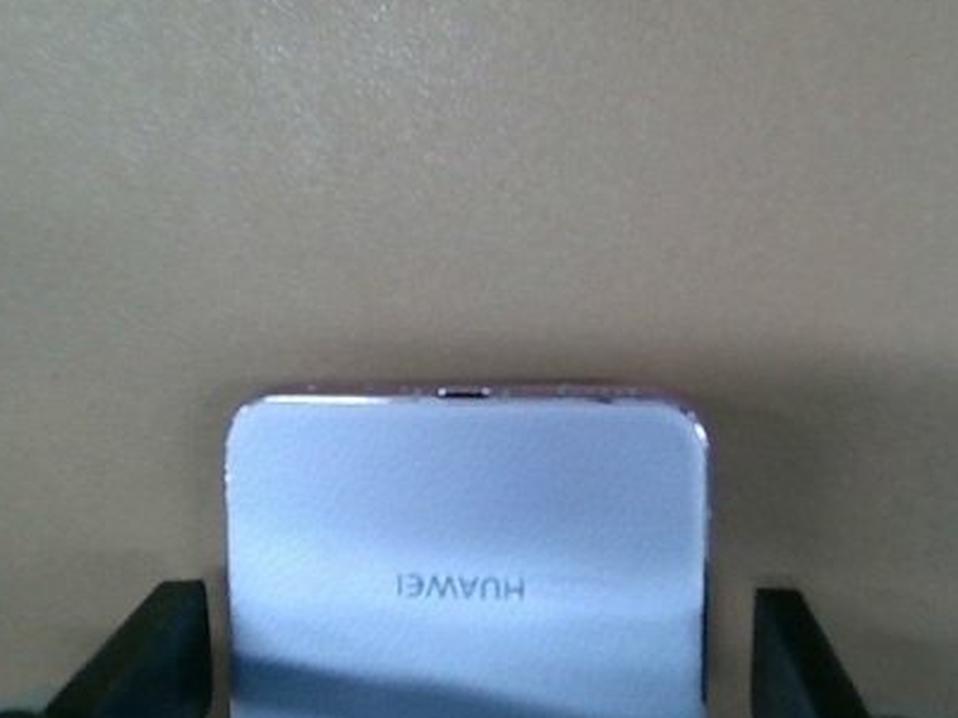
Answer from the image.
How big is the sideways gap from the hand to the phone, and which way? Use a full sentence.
Centering the tool tip on the phone calls for a sideways translation of 2 millimetres to the left.
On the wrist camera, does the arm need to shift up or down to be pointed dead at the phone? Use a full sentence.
Judging by the wrist camera, the tool tip reaches alignment with the phone by moving up.
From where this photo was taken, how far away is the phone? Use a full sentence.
In this image, the depth of the phone is roughly 142 millimetres.
